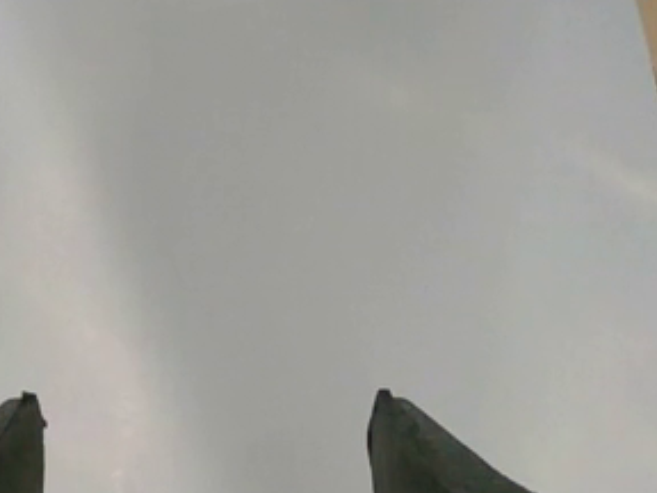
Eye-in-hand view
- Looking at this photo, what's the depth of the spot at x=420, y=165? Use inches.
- The distance between the lens and the spot at x=420, y=165 is 13.1 inches.
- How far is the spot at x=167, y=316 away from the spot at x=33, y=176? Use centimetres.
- The 3D distance between the spot at x=167, y=316 and the spot at x=33, y=176 comes to 6.3 centimetres.
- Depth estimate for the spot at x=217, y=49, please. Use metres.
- The estimated depth of the spot at x=217, y=49 from the camera is 0.316 metres.
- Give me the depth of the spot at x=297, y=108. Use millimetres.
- The estimated depth of the spot at x=297, y=108 from the camera is 323 millimetres.
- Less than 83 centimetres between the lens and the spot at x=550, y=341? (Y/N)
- Y
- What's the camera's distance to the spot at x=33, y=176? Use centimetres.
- The camera is separated from the spot at x=33, y=176 by 31.2 centimetres.
